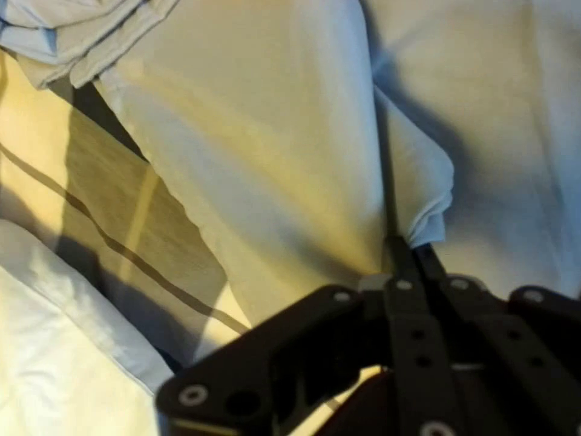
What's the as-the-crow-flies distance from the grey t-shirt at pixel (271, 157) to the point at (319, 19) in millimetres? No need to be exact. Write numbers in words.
sixty-four millimetres
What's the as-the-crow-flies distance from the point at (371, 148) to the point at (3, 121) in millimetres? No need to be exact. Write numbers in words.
three hundred eighteen millimetres
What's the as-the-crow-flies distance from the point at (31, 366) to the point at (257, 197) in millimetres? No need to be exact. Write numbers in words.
two hundred thirty-one millimetres
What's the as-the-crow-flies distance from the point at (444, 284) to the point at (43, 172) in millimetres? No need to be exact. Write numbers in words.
three hundred thirty-eight millimetres
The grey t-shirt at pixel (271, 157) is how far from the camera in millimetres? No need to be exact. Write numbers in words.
two hundred twelve millimetres
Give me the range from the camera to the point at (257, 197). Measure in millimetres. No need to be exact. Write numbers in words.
two hundred twenty millimetres
